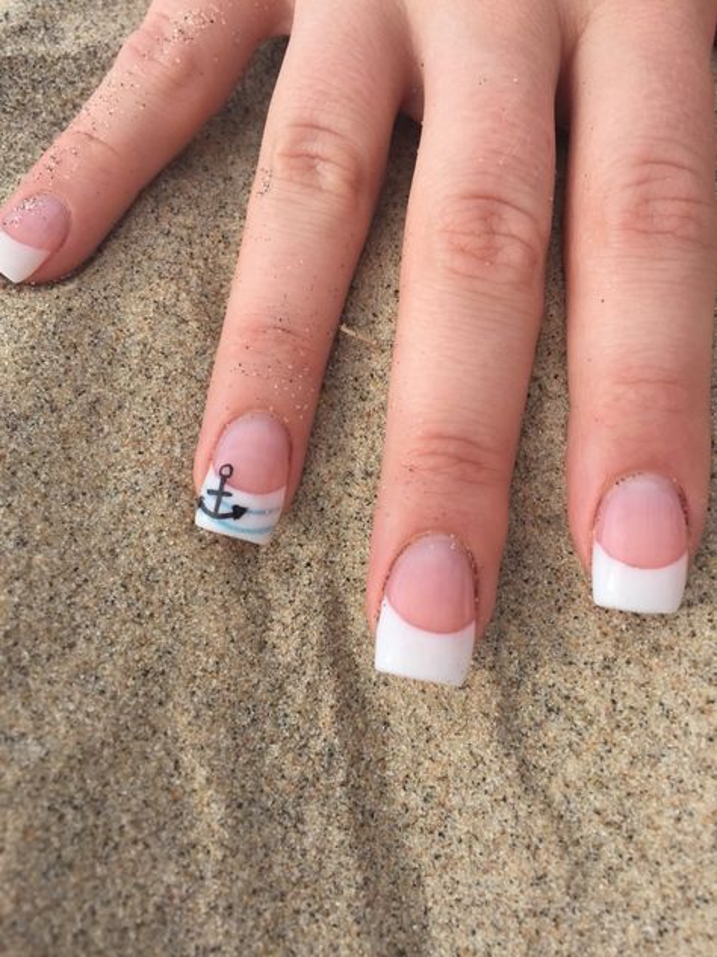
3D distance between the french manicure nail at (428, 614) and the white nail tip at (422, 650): 5 mm
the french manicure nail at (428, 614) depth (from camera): 172 mm
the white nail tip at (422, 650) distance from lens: 171 mm
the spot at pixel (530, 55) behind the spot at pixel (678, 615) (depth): 32 mm
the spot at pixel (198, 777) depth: 167 mm
